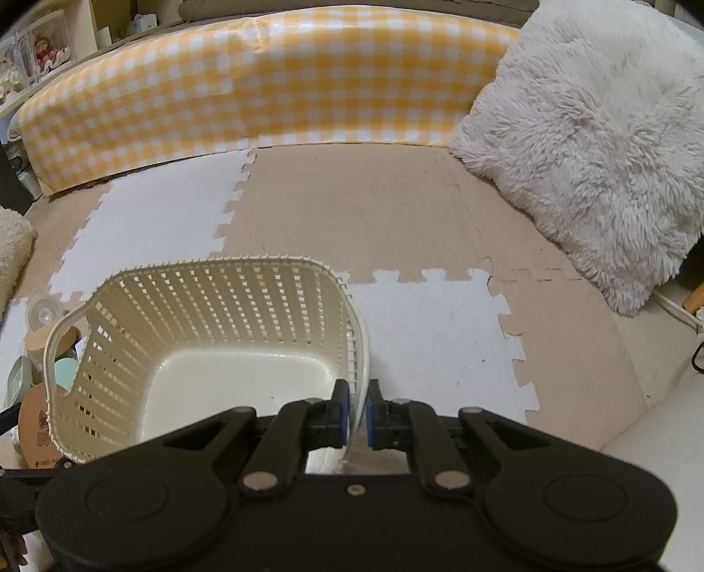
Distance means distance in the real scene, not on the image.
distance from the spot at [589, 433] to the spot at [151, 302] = 36.4 cm.
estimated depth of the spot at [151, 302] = 20.2 cm.
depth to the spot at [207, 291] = 19.9 cm.
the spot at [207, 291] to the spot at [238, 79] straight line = 34.8 cm.
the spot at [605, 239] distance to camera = 26.7 cm.
